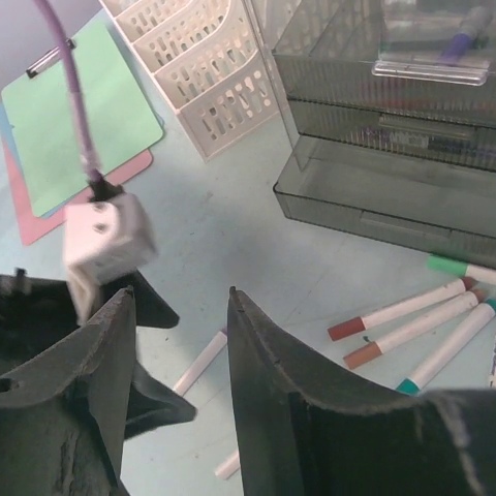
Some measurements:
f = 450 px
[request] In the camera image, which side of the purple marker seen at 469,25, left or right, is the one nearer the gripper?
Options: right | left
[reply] left
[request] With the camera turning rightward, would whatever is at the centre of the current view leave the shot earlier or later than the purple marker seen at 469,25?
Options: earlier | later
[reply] earlier
